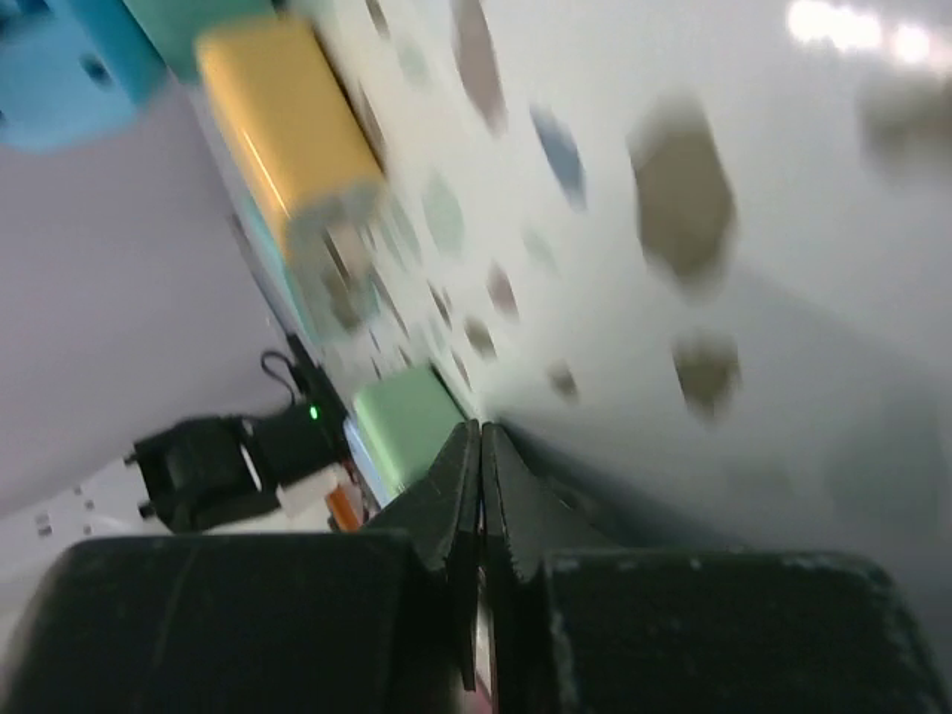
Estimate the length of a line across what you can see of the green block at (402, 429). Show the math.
Physical size ≈ 2.8 cm
Edges: (368, 448), (453, 403)
Size in the image = √((453 - 368)² + (448 - 403)²) = 96 px
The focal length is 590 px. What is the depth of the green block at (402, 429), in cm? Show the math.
Distance = focal length × physical size / size in the image = 590 × 2.8 / 96 = 17.2 cm
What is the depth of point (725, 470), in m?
0.08
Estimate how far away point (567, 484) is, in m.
0.13
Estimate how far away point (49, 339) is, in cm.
61.6
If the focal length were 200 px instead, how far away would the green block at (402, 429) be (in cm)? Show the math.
Distance = focal length × physical size / size in the image = 200 × 2.8 / 96 = 5.8 cm
